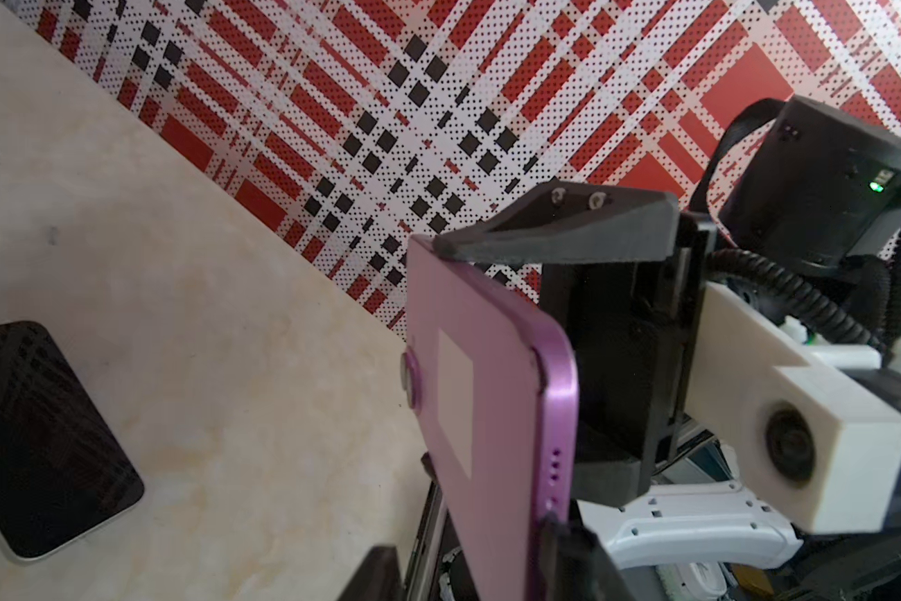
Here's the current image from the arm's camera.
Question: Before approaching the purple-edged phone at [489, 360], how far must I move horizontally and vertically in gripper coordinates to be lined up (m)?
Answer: right by 0.002, up by 0.029

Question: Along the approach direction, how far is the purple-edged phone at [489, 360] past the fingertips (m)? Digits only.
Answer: 0.026

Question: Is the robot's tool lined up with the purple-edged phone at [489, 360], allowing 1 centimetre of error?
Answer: no

